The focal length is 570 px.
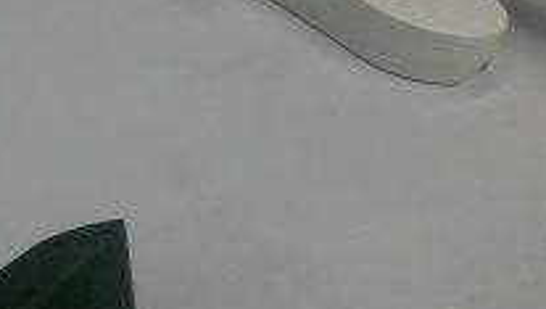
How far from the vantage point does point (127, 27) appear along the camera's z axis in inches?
11.64

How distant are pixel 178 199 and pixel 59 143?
0.165ft

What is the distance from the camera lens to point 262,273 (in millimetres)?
190

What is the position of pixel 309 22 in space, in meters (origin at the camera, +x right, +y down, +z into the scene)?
(0.022, -0.073, 0.326)

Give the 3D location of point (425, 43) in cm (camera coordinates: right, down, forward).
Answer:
(7.8, -5.6, 28.6)

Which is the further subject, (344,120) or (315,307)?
(344,120)

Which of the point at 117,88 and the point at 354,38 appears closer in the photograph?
the point at 117,88

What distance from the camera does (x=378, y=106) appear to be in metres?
0.276

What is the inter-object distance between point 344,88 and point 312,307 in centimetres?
13.4

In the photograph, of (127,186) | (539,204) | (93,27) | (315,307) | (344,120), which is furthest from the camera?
(93,27)

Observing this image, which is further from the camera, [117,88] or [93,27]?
[93,27]

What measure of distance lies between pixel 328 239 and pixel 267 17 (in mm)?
163

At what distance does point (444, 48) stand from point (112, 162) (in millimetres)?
170

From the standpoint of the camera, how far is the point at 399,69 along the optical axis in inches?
11.78

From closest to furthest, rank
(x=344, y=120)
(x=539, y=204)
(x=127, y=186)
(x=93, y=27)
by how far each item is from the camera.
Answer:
(x=127, y=186), (x=539, y=204), (x=344, y=120), (x=93, y=27)

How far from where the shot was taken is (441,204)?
229 mm

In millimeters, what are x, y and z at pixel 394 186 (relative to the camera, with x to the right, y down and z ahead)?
(51, 13, 233)

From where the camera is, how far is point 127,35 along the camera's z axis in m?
0.290

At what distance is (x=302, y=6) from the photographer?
1.073 feet

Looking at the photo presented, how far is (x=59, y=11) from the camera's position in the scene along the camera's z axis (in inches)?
11.68

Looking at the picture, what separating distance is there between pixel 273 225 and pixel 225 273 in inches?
1.09

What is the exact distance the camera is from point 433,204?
228 millimetres

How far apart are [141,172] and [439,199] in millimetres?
117
